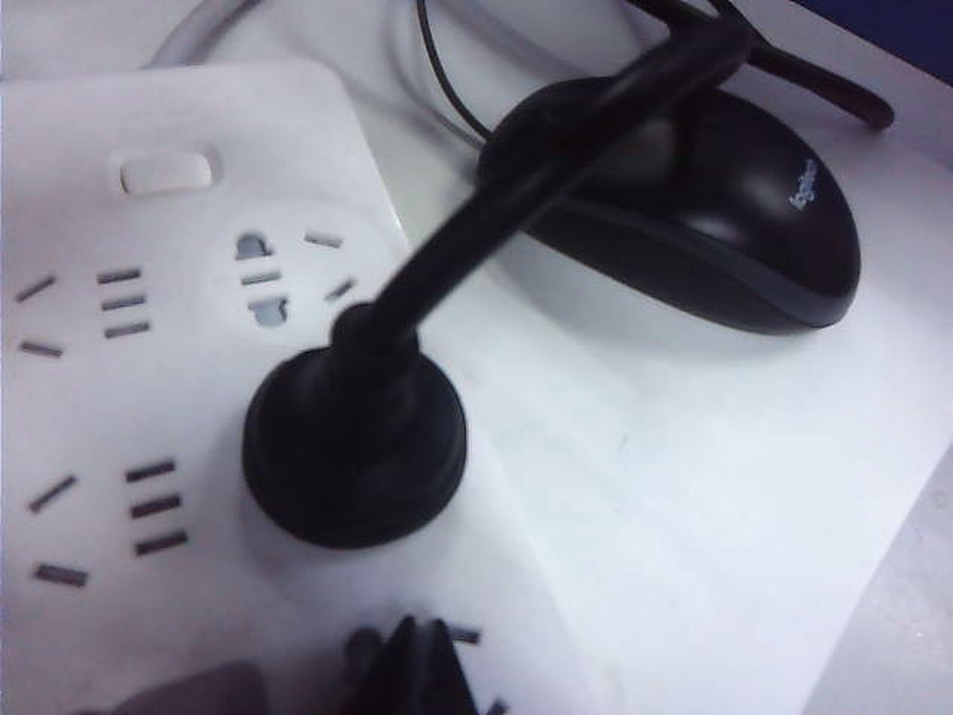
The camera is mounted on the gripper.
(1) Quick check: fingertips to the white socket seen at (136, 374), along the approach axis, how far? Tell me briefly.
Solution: The white socket seen at (136, 374) is 3.6cm ahead.
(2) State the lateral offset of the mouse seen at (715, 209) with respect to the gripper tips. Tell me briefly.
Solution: 6.0cm right, more or less.
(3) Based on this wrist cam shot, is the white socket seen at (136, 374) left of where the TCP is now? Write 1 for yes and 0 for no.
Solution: 1
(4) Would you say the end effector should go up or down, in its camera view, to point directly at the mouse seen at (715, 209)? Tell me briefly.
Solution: Head up to aim at the mouse seen at (715, 209).
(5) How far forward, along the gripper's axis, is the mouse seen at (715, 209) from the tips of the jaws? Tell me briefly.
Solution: Something like 8.8cm.
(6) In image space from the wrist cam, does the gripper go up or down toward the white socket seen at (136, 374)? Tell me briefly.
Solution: Shift up, then it points at the white socket seen at (136, 374).
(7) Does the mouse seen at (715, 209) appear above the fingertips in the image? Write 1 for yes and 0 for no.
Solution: 1.
